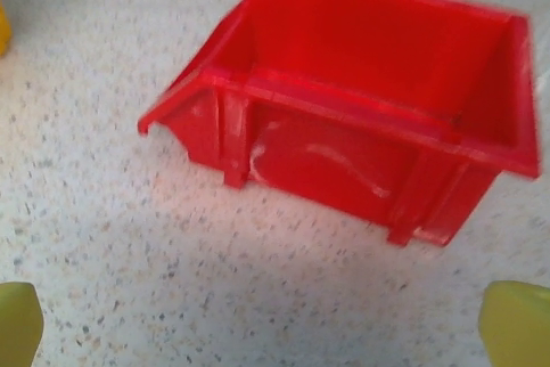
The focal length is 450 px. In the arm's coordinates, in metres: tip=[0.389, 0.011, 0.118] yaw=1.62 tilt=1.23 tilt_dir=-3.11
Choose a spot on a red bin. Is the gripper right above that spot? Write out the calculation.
Red bin: at (327, 129)
Where the gripper would land: below the picture
Offset right in the picture ≈ 0.033 m
Offset up in the picture ≈ 0.100 m
Picture right, in the arm's axes = (cos(yaw), sin(yaw)) = (cos(1.62), sin(1.62)) = (-0.049, 0.999)
Picture up, in the arm's axes = (-sin(yaw), cos(yaw)) = (-0.999, -0.049)
Move = offset right × picture right + offset up × picture up = 0.033 × (-0.049, 0.999) + 0.100 × (-0.999, -0.049) = (-0.102, 0.028) m
New position = tip + move = (0.389, 0.011) + (-0.102, 0.028) = (0.287, 0.039) m
Length of the move = √((-0.102)² + 0.028²) = 0.106 m
Lined up (within 0.02 m)? 0.106 ≥ 0.02, so no
